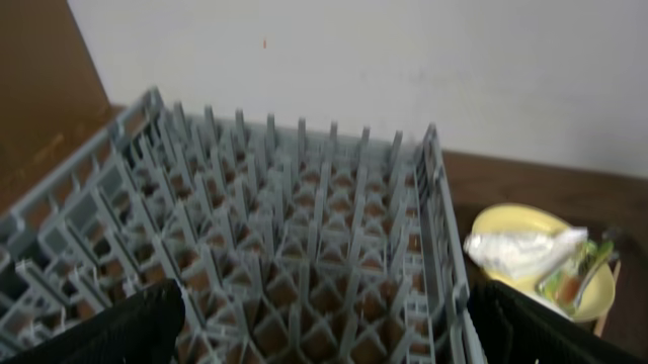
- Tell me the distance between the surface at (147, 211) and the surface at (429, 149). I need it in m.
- About 0.408 meters.
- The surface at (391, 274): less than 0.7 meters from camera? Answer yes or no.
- Yes.
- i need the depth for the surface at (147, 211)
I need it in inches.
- About 15.9 inches.
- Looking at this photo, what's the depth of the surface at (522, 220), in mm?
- About 510 millimeters.
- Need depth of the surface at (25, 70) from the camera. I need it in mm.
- About 500 millimeters.
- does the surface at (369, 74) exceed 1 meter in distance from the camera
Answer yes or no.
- No.
